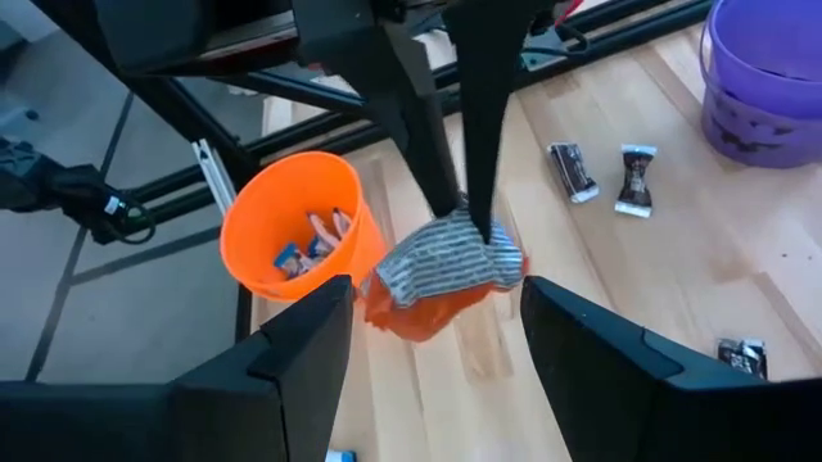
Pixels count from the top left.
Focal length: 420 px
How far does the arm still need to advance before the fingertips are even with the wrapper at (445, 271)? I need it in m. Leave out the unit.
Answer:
0.014
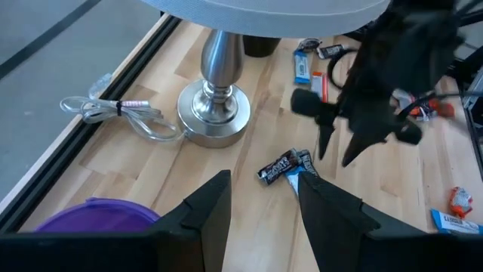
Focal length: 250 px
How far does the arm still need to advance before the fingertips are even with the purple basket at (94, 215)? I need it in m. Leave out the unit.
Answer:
0.107
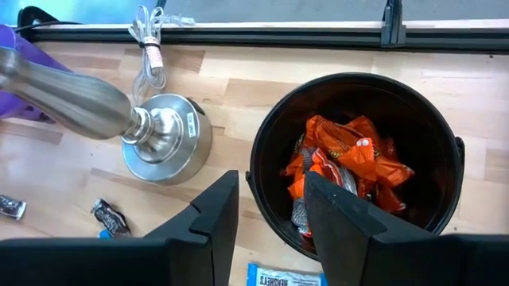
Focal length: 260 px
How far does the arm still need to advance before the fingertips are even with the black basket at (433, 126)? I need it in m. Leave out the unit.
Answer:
0.083
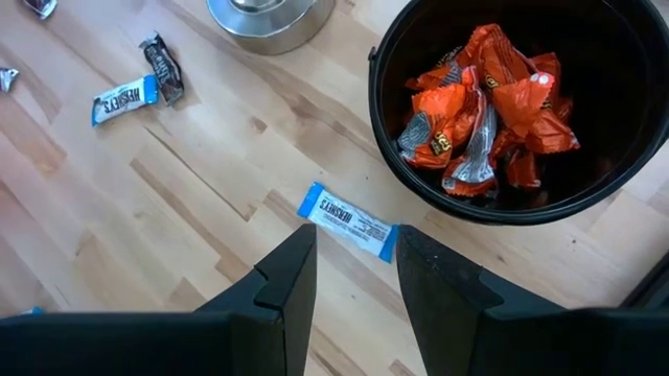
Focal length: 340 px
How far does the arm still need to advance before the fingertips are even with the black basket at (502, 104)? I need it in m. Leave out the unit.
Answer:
0.126
